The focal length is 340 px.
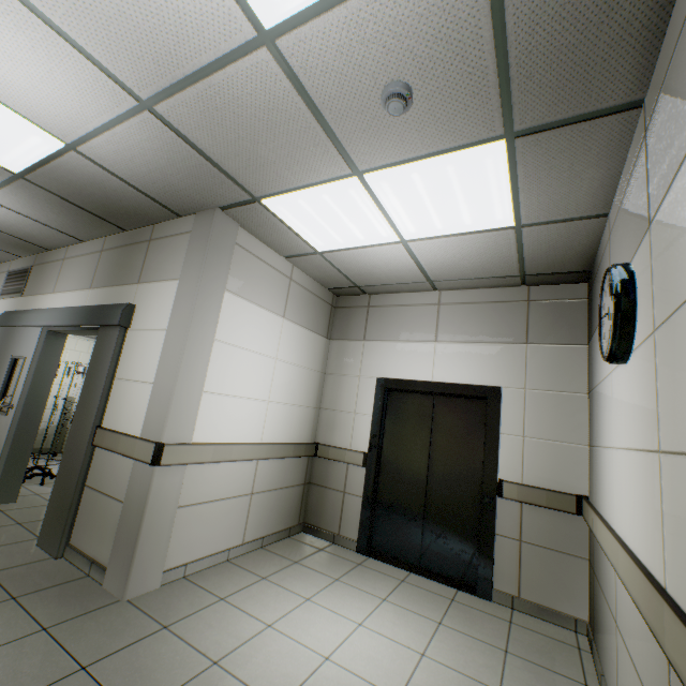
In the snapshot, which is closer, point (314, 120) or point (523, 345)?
point (314, 120)

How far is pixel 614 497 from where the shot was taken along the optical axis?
213 cm

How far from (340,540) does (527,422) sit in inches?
103

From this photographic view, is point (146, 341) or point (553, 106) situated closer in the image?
point (553, 106)

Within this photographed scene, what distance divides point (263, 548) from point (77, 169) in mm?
4119

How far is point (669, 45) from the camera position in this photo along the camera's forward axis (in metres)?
1.37

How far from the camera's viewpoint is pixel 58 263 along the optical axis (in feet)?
15.6

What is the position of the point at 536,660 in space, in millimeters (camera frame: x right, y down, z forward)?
(1439, 2363, 2551)

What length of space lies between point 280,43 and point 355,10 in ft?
1.32

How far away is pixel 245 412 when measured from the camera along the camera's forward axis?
363 centimetres

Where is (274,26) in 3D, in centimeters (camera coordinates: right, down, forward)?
(-32, -149, 161)

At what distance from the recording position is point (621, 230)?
213 centimetres

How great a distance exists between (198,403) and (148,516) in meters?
0.94

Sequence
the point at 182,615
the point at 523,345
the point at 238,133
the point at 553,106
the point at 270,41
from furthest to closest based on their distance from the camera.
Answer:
the point at 523,345, the point at 182,615, the point at 238,133, the point at 553,106, the point at 270,41

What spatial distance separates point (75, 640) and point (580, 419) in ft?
14.2

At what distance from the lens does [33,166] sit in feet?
9.84

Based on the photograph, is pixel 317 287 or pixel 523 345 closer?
pixel 523 345

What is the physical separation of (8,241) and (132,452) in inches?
168

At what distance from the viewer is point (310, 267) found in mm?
4262

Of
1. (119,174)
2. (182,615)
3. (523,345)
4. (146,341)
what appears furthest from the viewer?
(523,345)

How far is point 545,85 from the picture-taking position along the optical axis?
5.54ft

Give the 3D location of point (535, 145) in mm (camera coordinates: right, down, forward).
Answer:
(1144, -1176, 2039)

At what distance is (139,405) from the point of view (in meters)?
3.08
